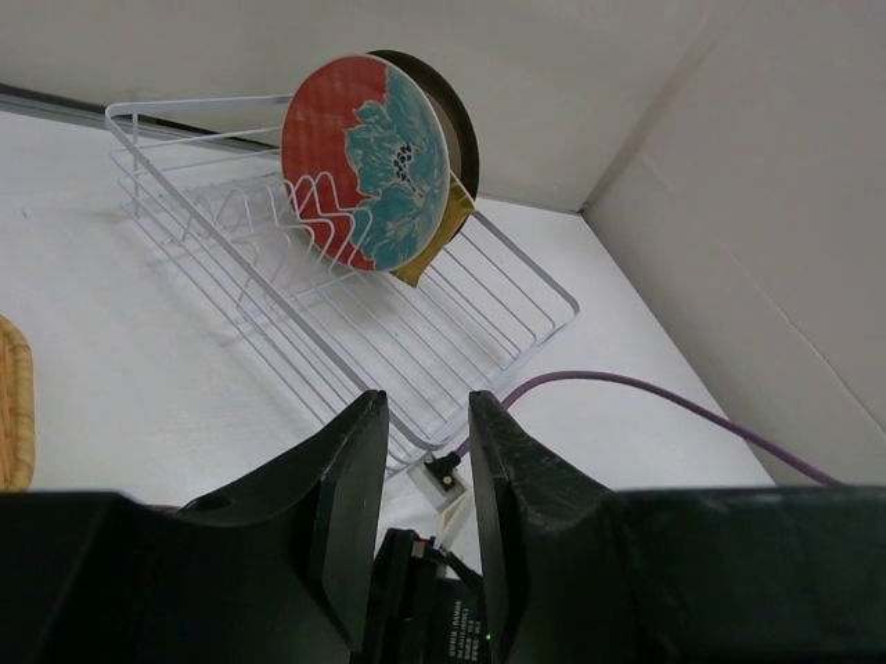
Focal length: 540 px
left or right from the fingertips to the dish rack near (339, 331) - Left
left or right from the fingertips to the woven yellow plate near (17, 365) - Left
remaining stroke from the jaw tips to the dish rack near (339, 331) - 27.8 cm
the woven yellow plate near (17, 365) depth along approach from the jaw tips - 13.7 cm
